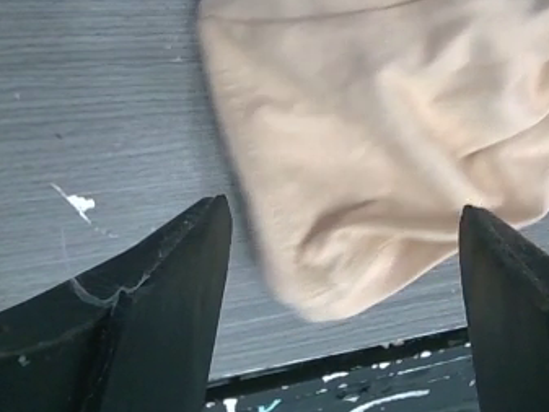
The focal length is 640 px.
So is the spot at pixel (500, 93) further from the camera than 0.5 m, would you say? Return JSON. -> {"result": false}
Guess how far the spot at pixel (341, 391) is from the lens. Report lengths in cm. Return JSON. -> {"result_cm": 36.3}
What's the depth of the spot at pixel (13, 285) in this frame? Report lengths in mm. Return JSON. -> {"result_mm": 297}
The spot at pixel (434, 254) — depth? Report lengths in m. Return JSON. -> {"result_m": 0.304}
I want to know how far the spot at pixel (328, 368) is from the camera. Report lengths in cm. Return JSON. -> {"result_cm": 35.6}
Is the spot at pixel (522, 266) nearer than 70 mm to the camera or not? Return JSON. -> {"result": false}
